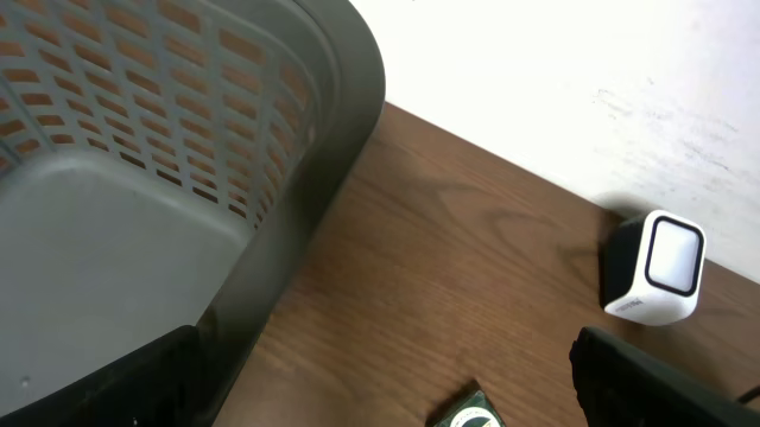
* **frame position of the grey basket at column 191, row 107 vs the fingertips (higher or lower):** higher
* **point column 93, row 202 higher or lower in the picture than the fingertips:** higher
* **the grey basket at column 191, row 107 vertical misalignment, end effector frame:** 23 mm up
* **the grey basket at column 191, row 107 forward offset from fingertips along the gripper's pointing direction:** 197 mm
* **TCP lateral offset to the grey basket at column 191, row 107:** 130 mm to the left
